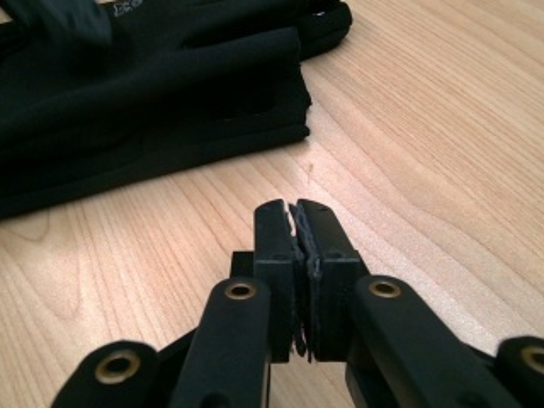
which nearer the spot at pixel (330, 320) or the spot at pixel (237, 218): the spot at pixel (330, 320)
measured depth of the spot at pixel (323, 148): 0.158 m
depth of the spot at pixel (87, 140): 0.138 m
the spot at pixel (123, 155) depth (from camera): 0.147 m
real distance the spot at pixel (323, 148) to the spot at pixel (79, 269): 0.107 m
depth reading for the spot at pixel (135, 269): 0.133 m
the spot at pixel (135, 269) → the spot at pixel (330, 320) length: 0.085 m
